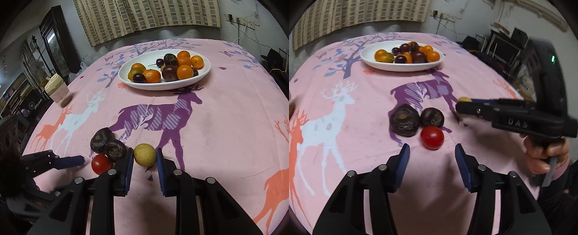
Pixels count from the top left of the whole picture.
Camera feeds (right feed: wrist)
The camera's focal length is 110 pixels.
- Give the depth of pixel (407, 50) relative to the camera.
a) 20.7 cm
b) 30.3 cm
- b
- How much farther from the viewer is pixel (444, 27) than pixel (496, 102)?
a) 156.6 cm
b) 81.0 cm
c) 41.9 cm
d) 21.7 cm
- b
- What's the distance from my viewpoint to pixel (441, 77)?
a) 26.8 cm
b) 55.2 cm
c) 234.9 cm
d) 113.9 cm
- a
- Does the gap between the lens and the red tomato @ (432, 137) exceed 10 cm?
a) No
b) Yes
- b
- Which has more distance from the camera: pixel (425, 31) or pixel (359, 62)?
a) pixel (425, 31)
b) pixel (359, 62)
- a
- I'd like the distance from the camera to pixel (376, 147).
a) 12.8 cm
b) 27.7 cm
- a
